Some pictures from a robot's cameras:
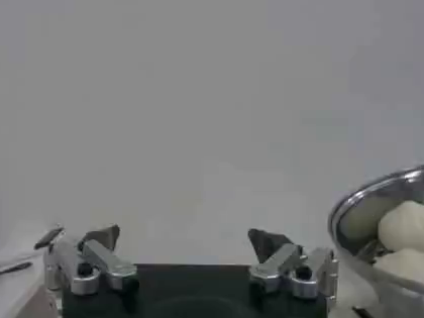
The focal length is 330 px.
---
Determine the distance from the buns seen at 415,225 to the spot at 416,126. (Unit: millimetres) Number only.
322
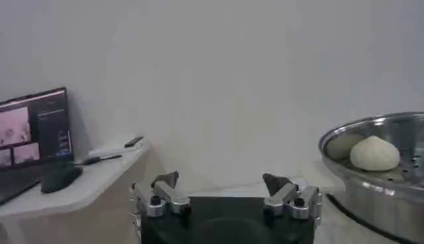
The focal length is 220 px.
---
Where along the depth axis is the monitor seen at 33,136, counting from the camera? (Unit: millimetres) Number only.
759
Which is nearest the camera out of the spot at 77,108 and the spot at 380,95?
spot at 380,95
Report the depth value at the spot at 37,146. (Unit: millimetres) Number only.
752
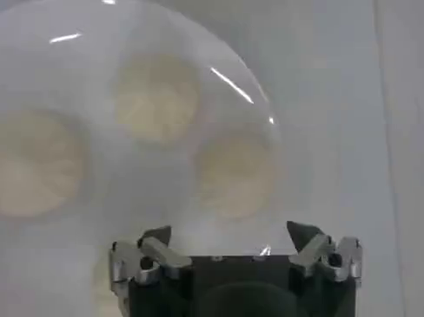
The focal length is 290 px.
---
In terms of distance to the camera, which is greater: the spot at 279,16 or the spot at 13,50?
spot at 279,16
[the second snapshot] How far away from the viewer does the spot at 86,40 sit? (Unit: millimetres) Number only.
715
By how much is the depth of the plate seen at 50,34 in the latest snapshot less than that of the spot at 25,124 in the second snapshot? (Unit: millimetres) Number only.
530
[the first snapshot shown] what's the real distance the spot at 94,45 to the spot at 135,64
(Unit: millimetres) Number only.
95
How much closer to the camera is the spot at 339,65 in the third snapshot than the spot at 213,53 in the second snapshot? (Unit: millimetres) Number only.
286
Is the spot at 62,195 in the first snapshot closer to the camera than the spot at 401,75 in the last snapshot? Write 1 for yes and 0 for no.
0
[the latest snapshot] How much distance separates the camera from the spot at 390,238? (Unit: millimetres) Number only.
387
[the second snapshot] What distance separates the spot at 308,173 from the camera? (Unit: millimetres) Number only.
342
